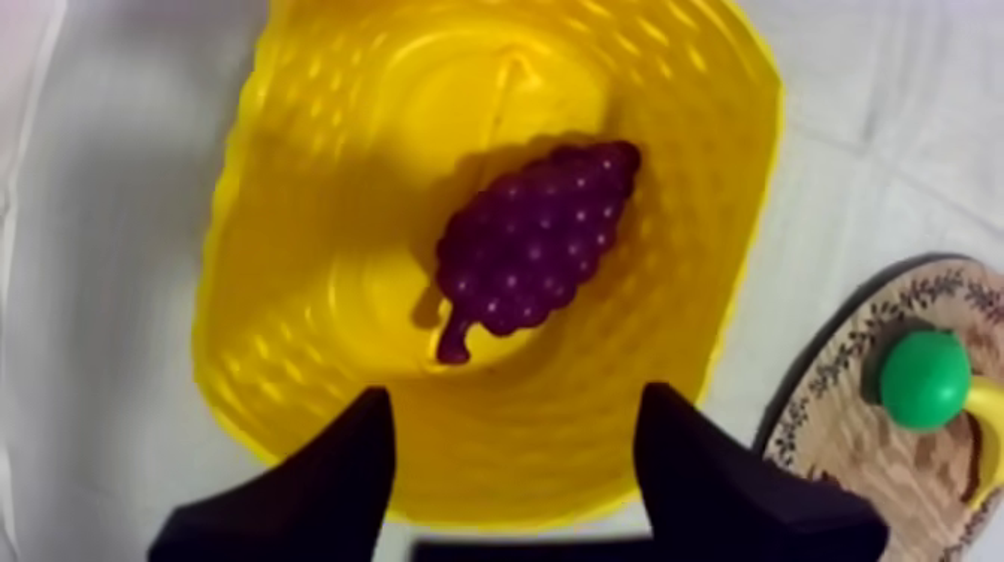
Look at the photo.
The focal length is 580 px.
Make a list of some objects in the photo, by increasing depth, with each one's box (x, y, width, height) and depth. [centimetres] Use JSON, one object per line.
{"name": "purple toy grapes", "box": [436, 140, 205, 225], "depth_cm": 25.4}
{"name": "yellow plastic basket", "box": [193, 0, 587, 529], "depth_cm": 28.1}
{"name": "green toy fruit", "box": [880, 330, 91, 100], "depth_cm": 28.4}
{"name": "brown oval plate", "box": [759, 256, 245, 306], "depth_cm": 33.4}

